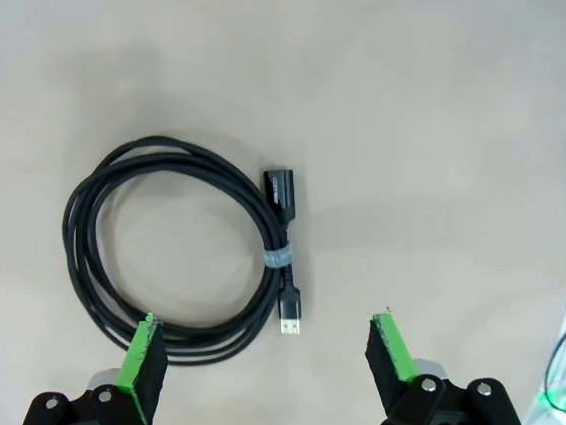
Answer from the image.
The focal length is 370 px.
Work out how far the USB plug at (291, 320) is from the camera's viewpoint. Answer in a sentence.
The USB plug at (291, 320) lies at roughly 23.4 cm from the camera.
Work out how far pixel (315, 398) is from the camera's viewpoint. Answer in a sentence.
Pixel (315, 398) lies at roughly 26.3 cm from the camera.
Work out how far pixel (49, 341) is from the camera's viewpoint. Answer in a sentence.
Pixel (49, 341) lies at roughly 24.9 cm from the camera.
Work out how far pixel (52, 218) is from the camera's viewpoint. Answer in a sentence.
Pixel (52, 218) lies at roughly 22.6 cm from the camera.
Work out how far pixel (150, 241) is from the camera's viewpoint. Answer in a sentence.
Pixel (150, 241) lies at roughly 23.2 cm from the camera.
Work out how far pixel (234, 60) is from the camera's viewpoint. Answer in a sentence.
Pixel (234, 60) lies at roughly 20.8 cm from the camera.
